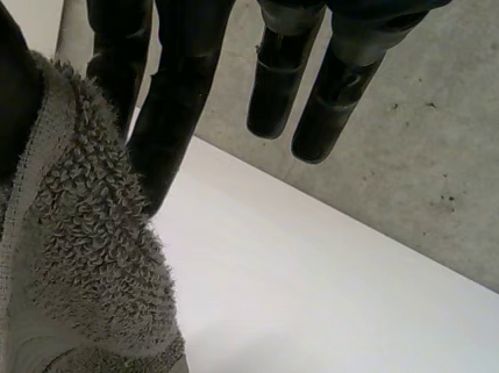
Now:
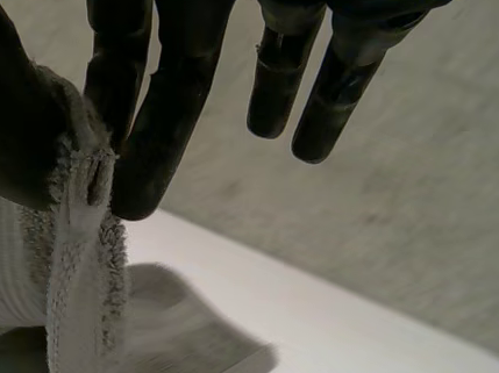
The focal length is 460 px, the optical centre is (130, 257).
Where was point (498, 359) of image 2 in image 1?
out of view
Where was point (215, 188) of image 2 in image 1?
[428, 199]
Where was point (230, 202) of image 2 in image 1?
[447, 219]
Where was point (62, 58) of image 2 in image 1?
[251, 36]
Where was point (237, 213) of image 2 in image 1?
[455, 232]
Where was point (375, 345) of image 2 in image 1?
out of view
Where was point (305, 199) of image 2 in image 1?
out of view
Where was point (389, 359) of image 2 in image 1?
out of view
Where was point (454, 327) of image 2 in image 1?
out of view
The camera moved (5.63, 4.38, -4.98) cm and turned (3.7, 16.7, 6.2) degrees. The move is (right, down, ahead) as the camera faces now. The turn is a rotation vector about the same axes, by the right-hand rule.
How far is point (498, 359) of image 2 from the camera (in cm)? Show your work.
Match in image 1: out of view, so can't triangulate
Depth ≈ 59.4 cm
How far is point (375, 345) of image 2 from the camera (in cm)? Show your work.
Match in image 1: out of view, so can't triangulate
Depth ≈ 55.3 cm
